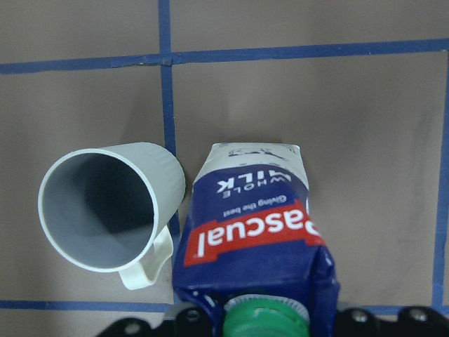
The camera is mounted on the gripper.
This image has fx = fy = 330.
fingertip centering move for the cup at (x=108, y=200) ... left by 4.5 in, up by 0.6 in
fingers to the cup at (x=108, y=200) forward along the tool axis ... 5.0 in
